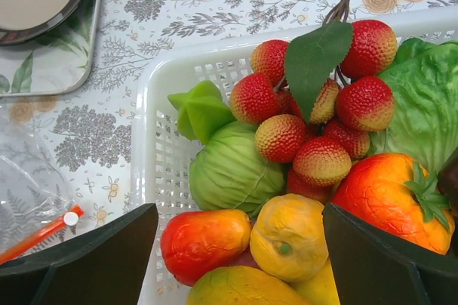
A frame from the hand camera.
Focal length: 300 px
What's the left-right separation from the fingertips to the dark-rimmed plate at (17, 35)?
=> Around 12.0 inches left.
Along the tool's pointing axis, how far past the tip is the green cabbage at (230, 177)?
=> It's 2.8 inches.
Which is more near to the fingers, the white basket at (161, 158) or the yellow fruit at (287, 238)?
=> closer: the yellow fruit
With 6 inches more along my pointing direction, would I still be short of the dark-rimmed plate at (17, 35)? True or false?
=> true
